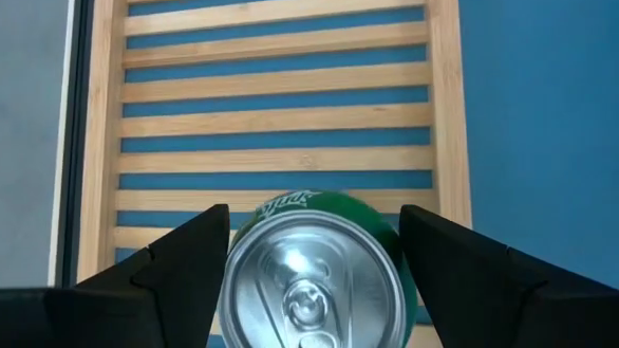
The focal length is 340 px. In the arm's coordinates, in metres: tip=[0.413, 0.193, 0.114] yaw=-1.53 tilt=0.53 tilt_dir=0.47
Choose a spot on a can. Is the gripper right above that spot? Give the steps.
Can: pixel (319, 293)
Where the gripper would land: (317, 219)
Error right in the picture ≈ 0.000 m
Error up in the picture ≈ -0.024 m
Picture right, in the arm's axes = (cos(yaw), sin(yaw)) = (cos(-1.53), sin(-1.53)) = (0.041, -0.999)
Picture up, in the arm's axes = (-sin(yaw), cos(yaw)) = (0.999, 0.041)
Move = error right * picture right + error up * picture up = 0.000 * (0.041, -0.999) + (-0.024) * (0.999, 0.041) = (-0.024, -0.001) m
Goal = tip + move = (0.413, 0.193) + (-0.024, -0.001) = (0.389, 0.192) m
Length of the move = sqrt((-0.024)^2 + (-0.001)^2) = 0.024 m
Lined up (within 0.02 m)? 0.024 >= 0.02, so no
